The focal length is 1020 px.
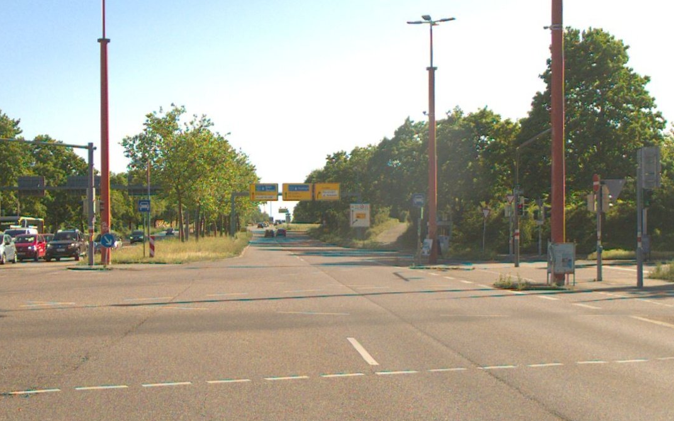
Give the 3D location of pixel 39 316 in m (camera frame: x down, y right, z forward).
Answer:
(1.87, -5.48, 18.40)

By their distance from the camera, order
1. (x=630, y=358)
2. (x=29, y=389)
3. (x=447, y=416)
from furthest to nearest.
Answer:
1. (x=630, y=358)
2. (x=29, y=389)
3. (x=447, y=416)

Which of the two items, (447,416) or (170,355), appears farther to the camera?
(170,355)

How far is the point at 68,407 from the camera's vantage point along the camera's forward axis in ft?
29.7

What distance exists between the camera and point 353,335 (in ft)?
51.8

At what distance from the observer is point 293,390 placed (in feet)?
33.9

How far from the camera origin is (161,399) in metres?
9.60

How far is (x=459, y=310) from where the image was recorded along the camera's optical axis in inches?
813

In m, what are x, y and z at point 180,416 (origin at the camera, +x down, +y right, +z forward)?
(1.70, -1.35, 8.69)

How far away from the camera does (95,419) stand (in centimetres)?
847

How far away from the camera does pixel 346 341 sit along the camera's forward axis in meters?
14.8

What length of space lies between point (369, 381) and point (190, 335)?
5016 millimetres

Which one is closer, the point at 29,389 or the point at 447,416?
the point at 447,416

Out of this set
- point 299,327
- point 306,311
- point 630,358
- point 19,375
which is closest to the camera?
point 19,375

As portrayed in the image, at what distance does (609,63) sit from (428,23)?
51.6ft

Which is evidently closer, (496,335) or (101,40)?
(496,335)

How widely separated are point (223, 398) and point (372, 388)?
164cm

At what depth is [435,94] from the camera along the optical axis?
5585 centimetres

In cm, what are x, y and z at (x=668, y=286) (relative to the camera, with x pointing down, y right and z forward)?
(215, 975, 3085)

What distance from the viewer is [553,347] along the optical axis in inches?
572

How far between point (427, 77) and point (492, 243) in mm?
22513

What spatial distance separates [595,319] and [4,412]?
41.4 feet

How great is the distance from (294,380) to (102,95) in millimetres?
38360
